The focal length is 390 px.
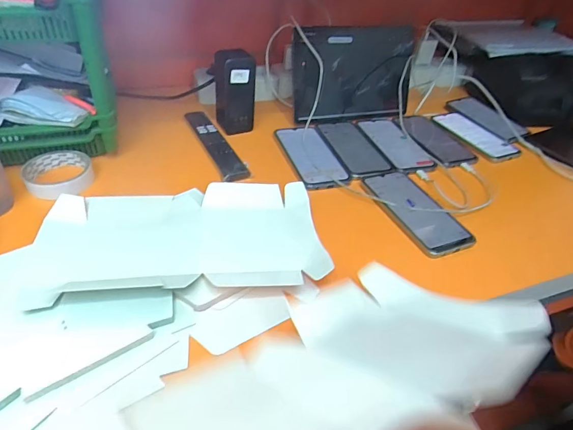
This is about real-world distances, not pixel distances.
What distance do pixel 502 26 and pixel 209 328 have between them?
0.89 m

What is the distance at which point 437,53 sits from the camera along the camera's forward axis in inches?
35.71

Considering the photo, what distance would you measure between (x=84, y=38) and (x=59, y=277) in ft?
1.00

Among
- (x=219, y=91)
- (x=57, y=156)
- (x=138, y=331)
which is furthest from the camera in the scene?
(x=219, y=91)

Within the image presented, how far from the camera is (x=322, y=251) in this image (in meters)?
0.45

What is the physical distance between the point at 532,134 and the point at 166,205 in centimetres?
68.6

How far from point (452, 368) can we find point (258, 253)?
0.826 feet

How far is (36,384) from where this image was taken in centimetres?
31.7

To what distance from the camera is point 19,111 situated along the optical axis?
518 mm

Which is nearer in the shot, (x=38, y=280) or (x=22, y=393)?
(x=22, y=393)

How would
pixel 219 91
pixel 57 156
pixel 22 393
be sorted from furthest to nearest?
pixel 219 91 → pixel 57 156 → pixel 22 393

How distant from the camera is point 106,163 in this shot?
0.58 meters

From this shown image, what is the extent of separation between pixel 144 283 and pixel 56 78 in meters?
0.37

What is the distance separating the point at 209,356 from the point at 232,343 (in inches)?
0.93

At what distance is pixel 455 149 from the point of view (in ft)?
2.52

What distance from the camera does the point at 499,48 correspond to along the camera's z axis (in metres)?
0.83

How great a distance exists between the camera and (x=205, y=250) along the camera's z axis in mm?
449

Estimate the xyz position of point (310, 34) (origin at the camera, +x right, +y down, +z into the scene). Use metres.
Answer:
(0.040, -0.307, 0.662)

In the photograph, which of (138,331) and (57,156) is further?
(57,156)

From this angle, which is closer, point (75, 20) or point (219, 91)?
point (75, 20)

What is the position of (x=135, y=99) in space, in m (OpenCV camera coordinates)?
(-0.274, -0.209, 0.705)

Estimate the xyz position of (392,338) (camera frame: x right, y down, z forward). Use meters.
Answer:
(0.086, 0.100, 0.316)

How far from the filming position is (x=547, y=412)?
0.90 meters
